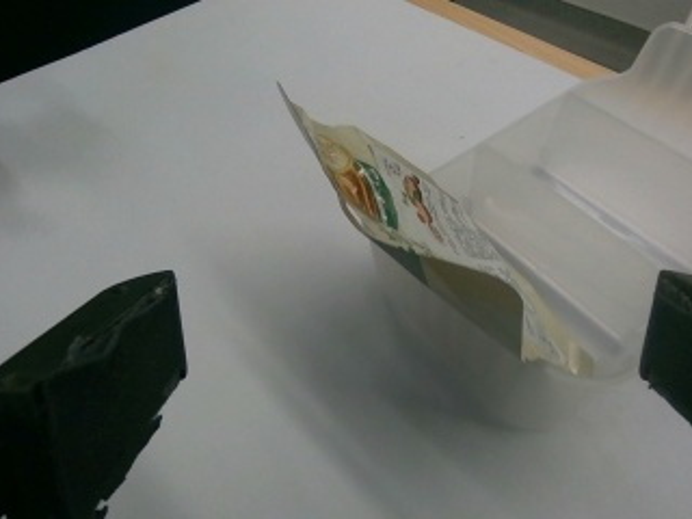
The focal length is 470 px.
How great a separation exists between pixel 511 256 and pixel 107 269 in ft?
0.860

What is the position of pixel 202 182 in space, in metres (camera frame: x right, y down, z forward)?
(-0.106, -0.057, 0.357)

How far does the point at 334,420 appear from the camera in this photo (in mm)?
246

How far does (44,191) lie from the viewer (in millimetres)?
366

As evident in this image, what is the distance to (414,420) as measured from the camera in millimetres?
241

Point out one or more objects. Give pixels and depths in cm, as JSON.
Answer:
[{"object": "flat printed food pouch", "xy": [422, 232], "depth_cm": 19.8}, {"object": "translucent plastic container", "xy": [647, 184], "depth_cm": 27.6}]

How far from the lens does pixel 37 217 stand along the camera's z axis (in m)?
0.350

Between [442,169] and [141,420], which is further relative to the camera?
[442,169]

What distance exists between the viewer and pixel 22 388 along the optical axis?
0.183 ft

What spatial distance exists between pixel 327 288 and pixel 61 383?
234mm

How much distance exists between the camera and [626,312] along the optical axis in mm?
250

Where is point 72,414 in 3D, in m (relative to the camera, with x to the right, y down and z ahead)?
(-0.035, 0.020, 0.061)

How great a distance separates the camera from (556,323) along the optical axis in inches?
10.38

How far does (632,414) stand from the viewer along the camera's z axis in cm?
23.2

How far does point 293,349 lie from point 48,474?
0.214 m

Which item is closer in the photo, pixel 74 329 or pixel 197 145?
pixel 74 329

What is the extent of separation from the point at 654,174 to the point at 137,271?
32.8 centimetres

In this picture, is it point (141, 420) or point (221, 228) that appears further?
point (221, 228)
